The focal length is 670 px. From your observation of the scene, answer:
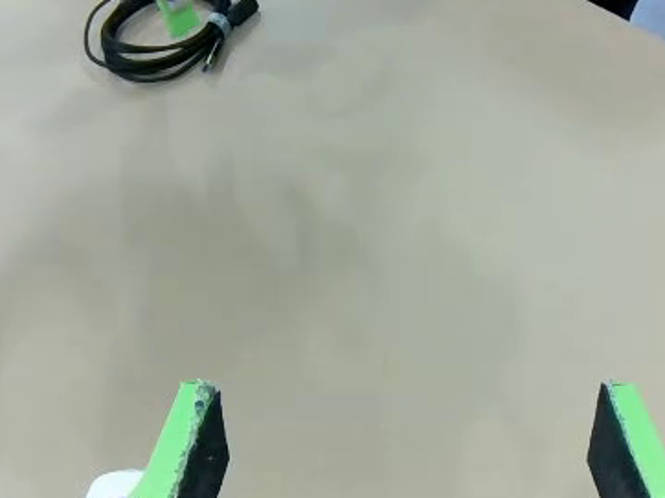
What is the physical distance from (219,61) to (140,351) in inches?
10.20

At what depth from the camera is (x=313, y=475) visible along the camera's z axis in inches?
13.83

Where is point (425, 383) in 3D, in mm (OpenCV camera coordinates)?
(52, 76, 367)

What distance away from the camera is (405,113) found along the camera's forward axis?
1.555 ft

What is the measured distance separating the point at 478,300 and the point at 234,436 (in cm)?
16.4

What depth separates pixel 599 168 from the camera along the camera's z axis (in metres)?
0.420

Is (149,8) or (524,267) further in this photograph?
(149,8)

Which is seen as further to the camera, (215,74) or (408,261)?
(215,74)

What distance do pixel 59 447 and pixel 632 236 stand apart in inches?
15.22

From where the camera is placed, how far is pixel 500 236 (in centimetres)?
40.7

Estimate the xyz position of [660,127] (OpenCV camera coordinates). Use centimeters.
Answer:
(23.3, -8.6, 42.8)

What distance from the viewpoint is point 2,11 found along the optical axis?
666 millimetres

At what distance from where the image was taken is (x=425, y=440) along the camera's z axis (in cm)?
35.0

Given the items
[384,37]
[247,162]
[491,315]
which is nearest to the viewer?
[491,315]

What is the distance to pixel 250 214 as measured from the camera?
17.71 inches

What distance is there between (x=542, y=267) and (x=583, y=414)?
9.5 cm

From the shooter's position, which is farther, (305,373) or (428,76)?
(428,76)

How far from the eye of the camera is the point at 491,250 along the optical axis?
402 mm

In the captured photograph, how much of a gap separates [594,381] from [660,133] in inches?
7.65

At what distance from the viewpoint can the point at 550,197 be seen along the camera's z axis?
16.30 inches

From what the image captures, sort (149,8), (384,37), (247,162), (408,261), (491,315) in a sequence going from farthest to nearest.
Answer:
(149,8)
(384,37)
(247,162)
(408,261)
(491,315)

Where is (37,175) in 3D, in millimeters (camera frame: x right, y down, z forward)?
(-245, -59, 511)

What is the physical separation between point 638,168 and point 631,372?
14.8 cm
